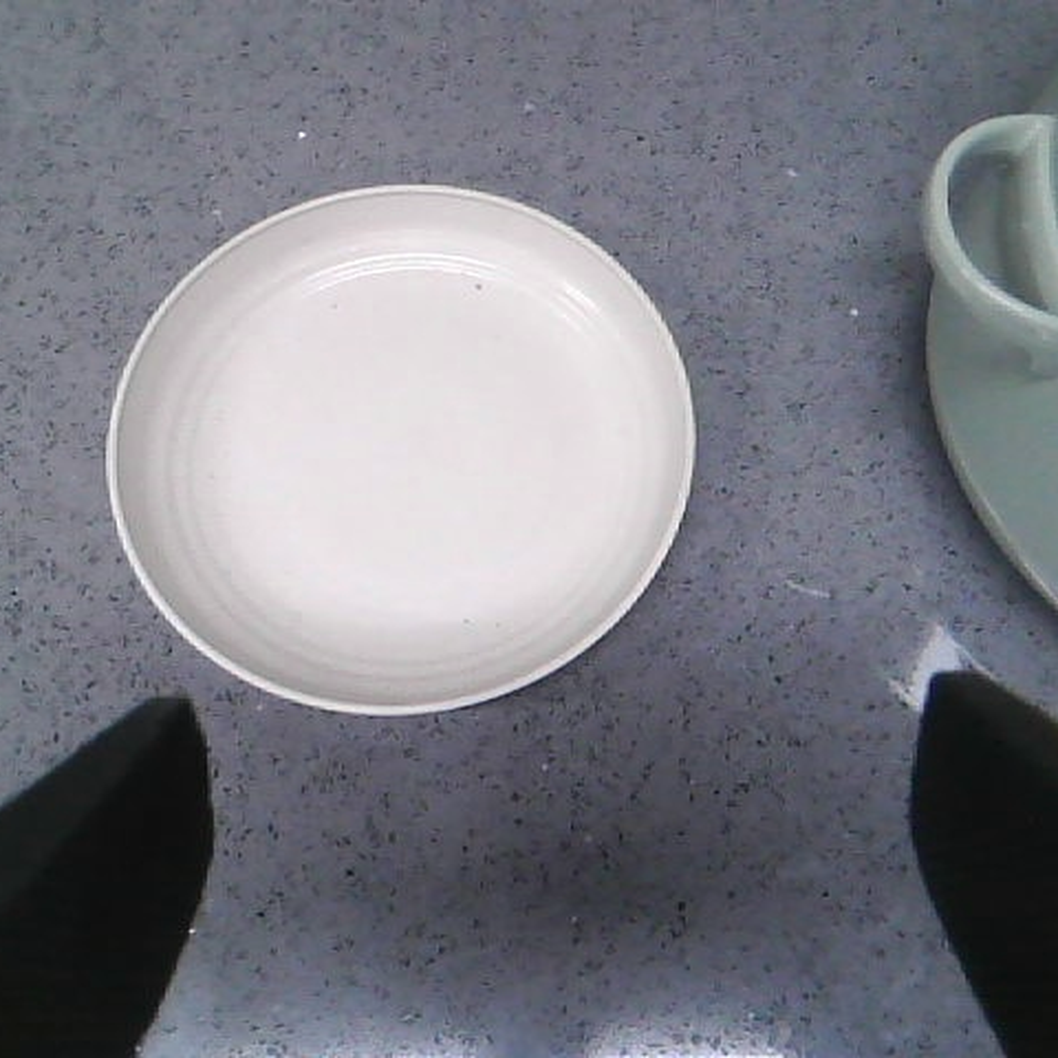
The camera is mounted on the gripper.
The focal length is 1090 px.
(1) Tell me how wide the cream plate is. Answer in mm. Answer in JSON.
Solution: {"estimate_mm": 192}
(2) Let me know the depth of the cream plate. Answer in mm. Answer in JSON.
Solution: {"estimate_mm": 387}
